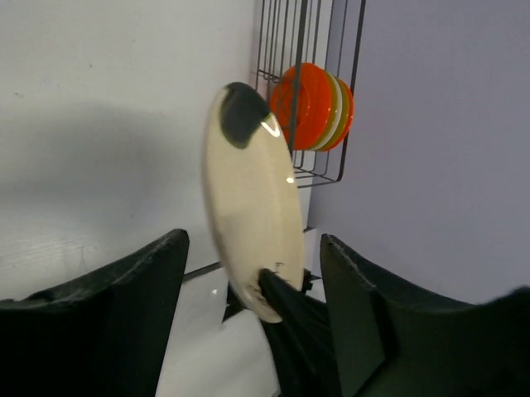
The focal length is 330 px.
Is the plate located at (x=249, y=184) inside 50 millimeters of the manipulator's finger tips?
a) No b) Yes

a)

